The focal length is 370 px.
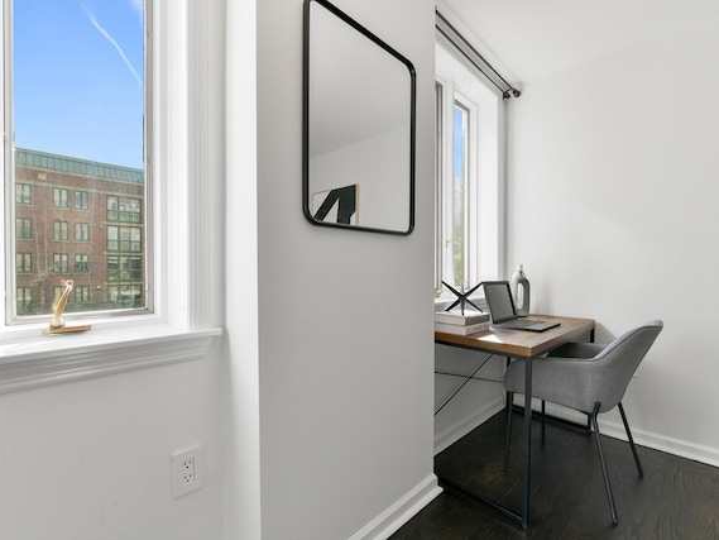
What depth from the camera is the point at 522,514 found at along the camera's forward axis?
154cm

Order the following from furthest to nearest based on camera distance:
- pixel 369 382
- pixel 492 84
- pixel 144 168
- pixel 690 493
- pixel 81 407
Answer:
pixel 492 84
pixel 690 493
pixel 369 382
pixel 144 168
pixel 81 407

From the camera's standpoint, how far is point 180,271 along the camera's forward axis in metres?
1.14

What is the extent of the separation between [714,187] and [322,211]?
86.0 inches

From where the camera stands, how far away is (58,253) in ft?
3.36

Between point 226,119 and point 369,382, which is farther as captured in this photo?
point 369,382

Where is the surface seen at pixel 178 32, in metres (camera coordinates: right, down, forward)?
(-0.54, -0.72, 1.13)

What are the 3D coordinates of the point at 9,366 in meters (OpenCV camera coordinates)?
(-0.78, 0.21, 0.83)

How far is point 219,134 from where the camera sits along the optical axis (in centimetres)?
117

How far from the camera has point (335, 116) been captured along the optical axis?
1.29 m

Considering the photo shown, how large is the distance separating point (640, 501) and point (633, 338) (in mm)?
765

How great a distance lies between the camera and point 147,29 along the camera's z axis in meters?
1.15

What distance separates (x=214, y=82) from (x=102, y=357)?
85 cm

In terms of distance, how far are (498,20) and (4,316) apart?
8.06 ft

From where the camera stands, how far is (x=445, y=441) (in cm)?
215

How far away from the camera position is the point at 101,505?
97cm

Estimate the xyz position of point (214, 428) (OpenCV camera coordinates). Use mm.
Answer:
(-456, 496, 1176)

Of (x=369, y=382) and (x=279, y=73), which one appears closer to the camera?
(x=279, y=73)

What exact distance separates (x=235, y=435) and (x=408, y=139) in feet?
4.15

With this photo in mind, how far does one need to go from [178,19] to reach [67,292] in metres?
0.86

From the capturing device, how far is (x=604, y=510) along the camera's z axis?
62.8 inches

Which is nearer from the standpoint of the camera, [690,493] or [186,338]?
[186,338]

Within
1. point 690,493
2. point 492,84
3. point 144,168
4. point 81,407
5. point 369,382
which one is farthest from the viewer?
point 492,84
